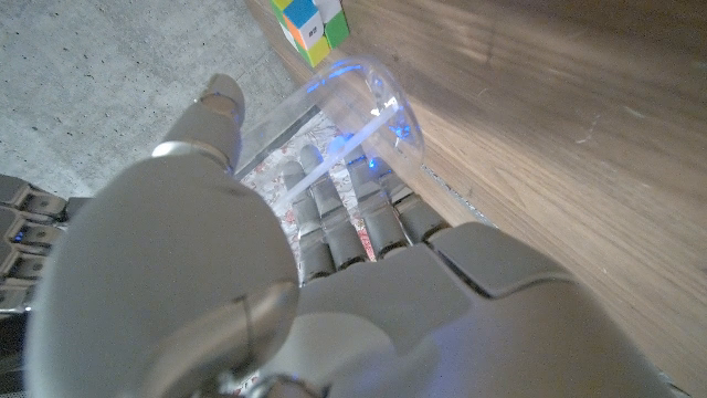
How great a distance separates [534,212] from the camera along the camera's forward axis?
7.56 inches

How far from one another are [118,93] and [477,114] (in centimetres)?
86.9

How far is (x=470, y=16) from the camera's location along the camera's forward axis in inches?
4.99

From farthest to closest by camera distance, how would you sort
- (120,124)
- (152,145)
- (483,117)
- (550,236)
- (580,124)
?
(152,145) > (120,124) > (550,236) > (483,117) > (580,124)

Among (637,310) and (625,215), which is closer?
(625,215)

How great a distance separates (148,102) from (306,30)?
28.36 inches

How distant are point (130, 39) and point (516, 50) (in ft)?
2.747

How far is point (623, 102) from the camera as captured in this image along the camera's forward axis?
0.096m

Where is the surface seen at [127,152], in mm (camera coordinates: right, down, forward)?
(-661, -145, 742)

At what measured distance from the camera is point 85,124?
0.650 meters

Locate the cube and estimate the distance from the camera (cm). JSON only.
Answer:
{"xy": [312, 22], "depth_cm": 22.1}

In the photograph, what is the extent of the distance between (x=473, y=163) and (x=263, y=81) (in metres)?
0.822

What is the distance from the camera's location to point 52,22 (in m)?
0.523

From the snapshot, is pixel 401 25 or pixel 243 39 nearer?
pixel 401 25

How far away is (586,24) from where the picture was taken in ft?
0.295

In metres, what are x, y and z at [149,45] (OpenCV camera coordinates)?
(-0.506, -0.372, 0.631)

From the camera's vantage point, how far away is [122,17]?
1.885 feet

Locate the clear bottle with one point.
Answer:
(359,105)

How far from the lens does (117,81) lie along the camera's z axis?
0.637 m
